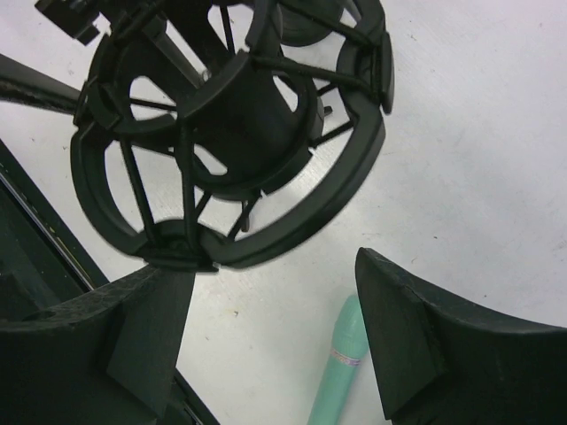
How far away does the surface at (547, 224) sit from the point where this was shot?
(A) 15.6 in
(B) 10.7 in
A
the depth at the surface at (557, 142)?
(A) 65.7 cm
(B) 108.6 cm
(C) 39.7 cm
C
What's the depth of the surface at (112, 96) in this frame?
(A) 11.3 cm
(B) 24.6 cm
A
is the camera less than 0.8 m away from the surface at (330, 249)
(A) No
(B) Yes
B
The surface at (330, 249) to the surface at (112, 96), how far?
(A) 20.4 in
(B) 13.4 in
B
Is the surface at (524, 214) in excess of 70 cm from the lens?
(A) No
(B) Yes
A
